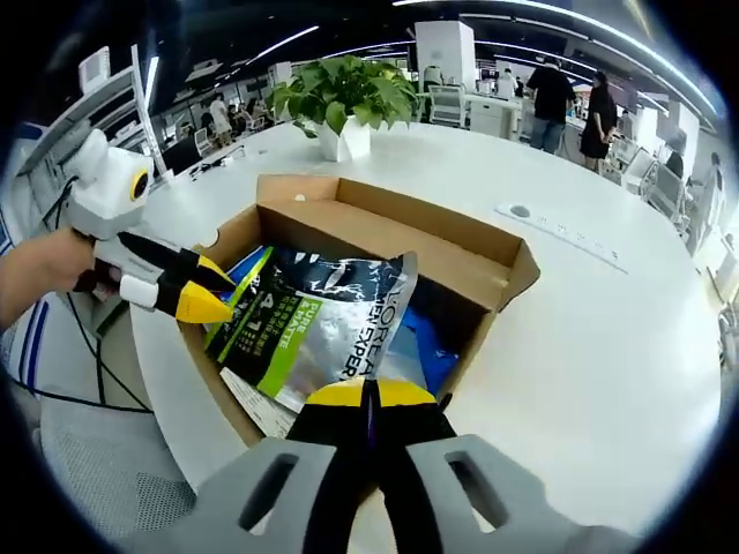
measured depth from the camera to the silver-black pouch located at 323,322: 15.5 cm
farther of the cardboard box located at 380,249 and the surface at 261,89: The surface at 261,89
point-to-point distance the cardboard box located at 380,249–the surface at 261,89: 718.0 cm
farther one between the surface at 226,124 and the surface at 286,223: The surface at 226,124
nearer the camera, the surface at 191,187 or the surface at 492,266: The surface at 492,266
